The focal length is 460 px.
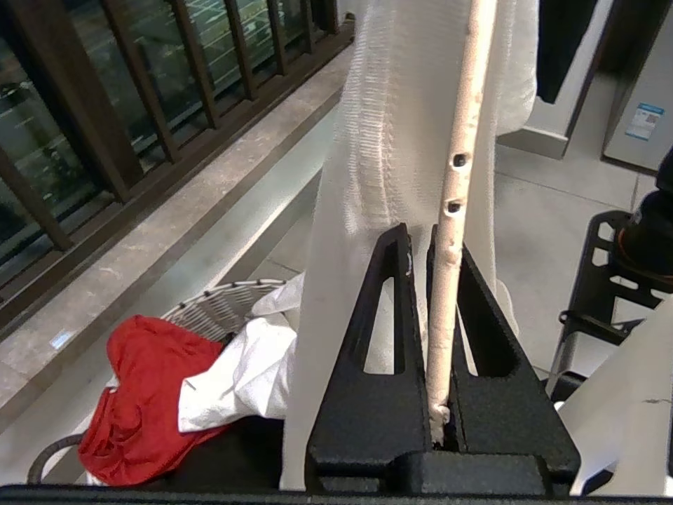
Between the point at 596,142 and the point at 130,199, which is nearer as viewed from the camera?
the point at 130,199

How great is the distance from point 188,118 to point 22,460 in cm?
69.4

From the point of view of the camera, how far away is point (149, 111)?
2.844 feet

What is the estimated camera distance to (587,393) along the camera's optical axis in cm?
34.0

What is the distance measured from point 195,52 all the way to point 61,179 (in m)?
0.338

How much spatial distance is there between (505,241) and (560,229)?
0.179 m

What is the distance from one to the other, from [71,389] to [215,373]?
1.277ft

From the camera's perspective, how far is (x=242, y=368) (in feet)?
1.844

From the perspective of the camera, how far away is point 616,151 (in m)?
1.421

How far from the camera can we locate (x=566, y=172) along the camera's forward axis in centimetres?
143.4

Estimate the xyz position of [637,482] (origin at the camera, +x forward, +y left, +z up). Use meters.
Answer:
(0.205, -0.147, -0.112)

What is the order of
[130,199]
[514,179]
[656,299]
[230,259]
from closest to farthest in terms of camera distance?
1. [656,299]
2. [130,199]
3. [230,259]
4. [514,179]

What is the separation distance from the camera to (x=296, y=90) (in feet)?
4.096

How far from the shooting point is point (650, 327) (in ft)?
0.849

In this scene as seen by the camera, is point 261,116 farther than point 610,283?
Yes

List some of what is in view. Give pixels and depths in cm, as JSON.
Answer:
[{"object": "basket", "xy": [223, 308], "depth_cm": 75.0}]

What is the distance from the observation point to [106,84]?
834 mm

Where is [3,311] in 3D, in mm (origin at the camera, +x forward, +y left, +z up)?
(750, 514, -93)
